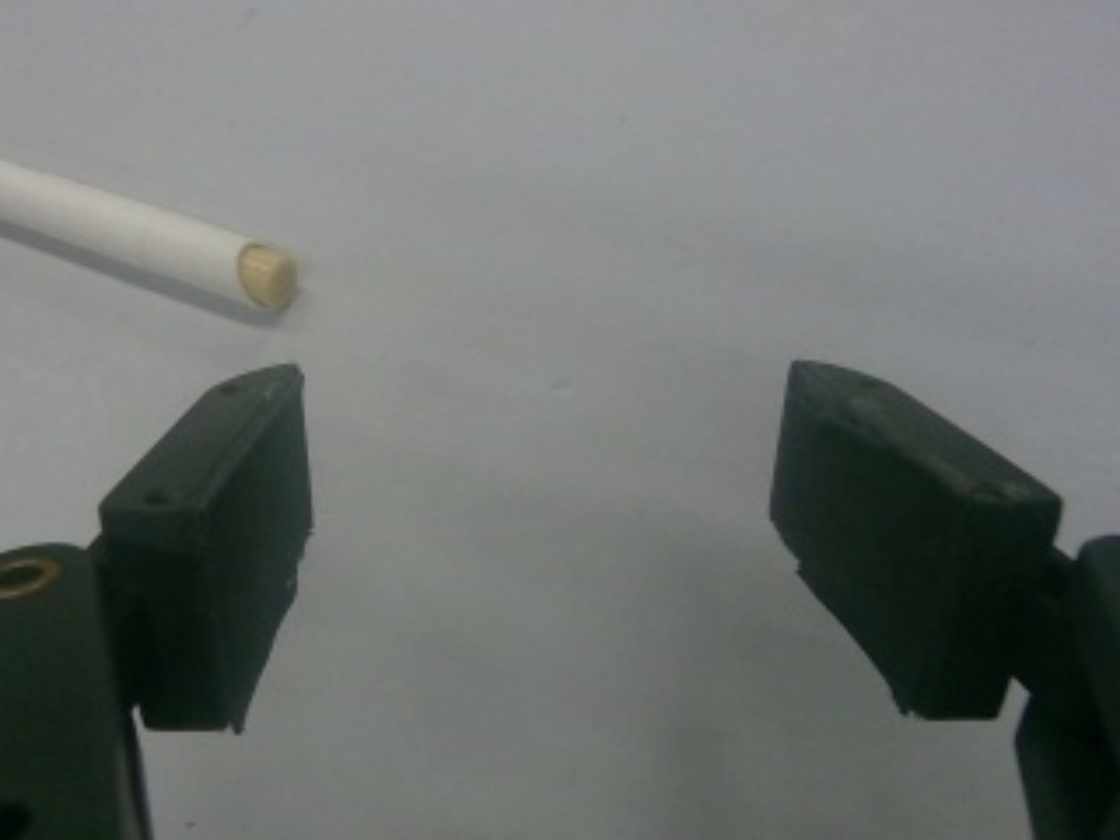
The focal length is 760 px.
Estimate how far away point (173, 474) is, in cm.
7.3
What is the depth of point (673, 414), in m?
0.135
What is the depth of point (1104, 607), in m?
0.061
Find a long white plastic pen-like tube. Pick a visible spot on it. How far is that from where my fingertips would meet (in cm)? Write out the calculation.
Where the fingertips would meet: at (549, 464), depth ~ 11.2 cm
Long white plastic pen-like tube: at (148, 236), depth ~ 14.9 cm
Forward = object depth - fingertip depth = 14.9 - 11.2 = 3.7 cm
Right of the fingertips ~ -7.5 cm
Down from the fingertips ~ -4.2 cm
Straight-line distance = sqrt(forward**2 + right**2 + down**2) = sqrt(3.7**2 + (-7.5)**2 + (-4.2)**2) = 9.4 cm
